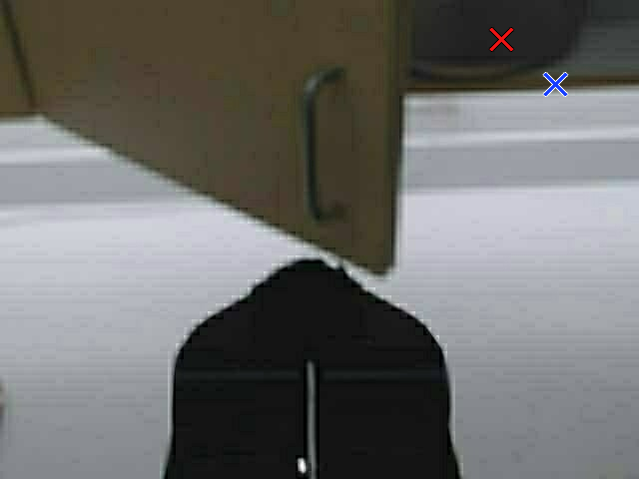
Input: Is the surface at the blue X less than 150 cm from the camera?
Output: yes
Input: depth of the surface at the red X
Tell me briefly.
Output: Maybe 60.2 cm.
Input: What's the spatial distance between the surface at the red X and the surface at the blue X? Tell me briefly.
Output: Roughly 6.5 cm.
